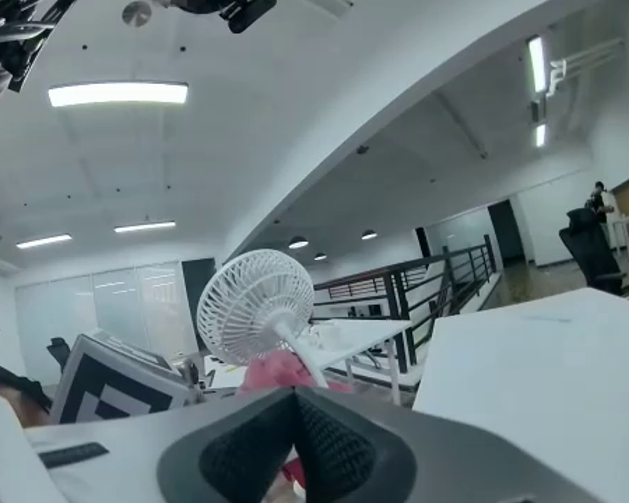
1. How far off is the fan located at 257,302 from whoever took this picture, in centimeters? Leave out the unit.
20.4
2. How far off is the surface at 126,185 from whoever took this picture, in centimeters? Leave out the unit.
304.1
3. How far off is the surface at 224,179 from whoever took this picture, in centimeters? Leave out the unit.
399.4
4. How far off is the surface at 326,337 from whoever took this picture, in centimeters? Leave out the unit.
67.3
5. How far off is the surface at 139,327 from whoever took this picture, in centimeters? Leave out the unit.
353.5
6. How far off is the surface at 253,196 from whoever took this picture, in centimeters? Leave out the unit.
338.1
